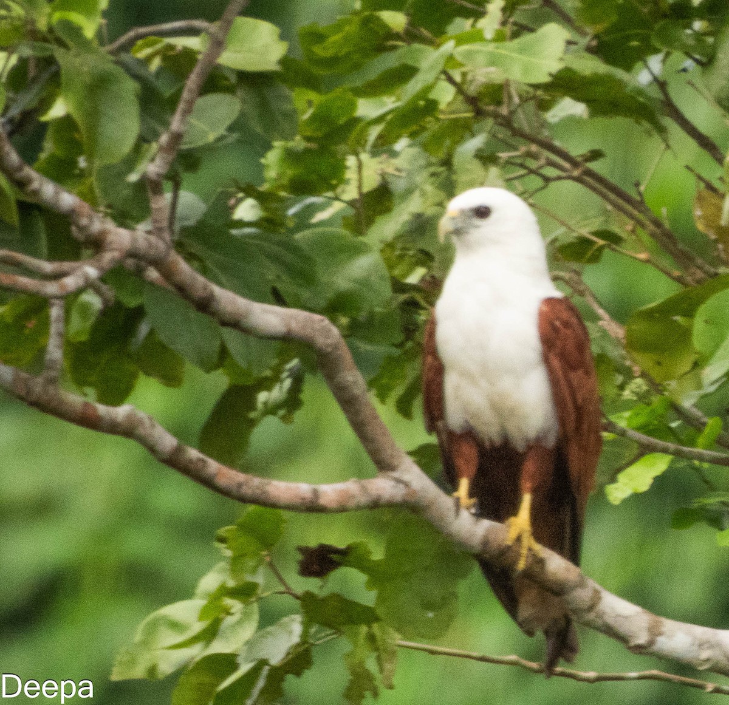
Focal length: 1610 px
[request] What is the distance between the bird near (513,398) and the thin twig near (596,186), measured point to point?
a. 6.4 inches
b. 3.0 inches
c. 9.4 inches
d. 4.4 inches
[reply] c
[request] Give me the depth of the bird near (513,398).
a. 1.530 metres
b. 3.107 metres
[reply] a
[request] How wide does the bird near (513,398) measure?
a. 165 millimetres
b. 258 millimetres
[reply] a
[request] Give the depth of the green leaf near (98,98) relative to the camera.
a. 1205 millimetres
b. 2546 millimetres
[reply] a
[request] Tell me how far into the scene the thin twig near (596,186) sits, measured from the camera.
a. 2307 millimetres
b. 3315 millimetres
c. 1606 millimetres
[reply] c
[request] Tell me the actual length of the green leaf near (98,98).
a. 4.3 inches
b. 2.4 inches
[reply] a
